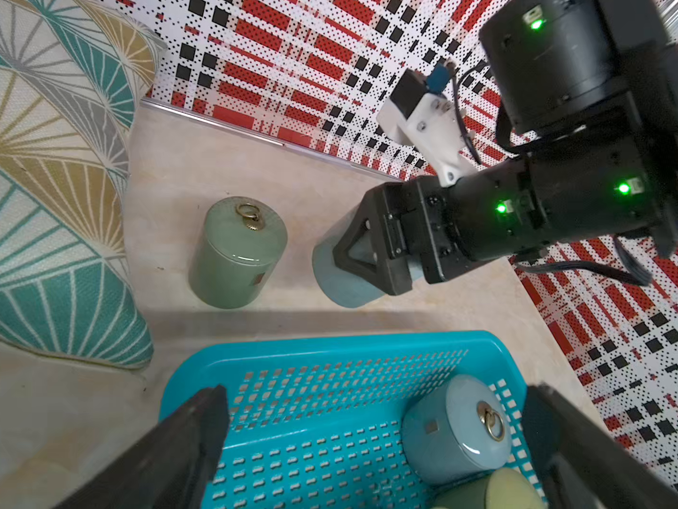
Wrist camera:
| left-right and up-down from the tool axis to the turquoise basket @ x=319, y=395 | Left: 5 cm, down: 18 cm. |
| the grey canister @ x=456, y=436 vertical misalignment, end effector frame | Down: 21 cm. |
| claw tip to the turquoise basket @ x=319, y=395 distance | 23 cm. |
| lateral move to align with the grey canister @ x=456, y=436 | Right: 8 cm. |
